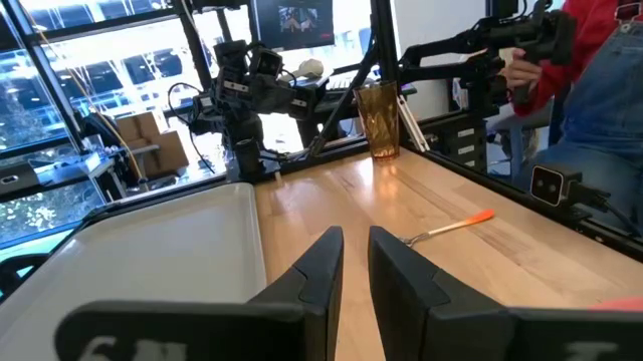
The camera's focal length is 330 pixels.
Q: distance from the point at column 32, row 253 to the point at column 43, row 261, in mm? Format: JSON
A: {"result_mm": 21}
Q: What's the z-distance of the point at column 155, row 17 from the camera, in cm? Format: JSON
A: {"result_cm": 284.6}
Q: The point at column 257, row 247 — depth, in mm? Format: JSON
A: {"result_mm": 442}
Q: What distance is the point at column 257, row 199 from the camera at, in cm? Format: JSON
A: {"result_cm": 66.3}
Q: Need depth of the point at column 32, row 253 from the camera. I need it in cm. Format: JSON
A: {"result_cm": 55.2}
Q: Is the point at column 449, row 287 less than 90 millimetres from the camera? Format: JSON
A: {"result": true}
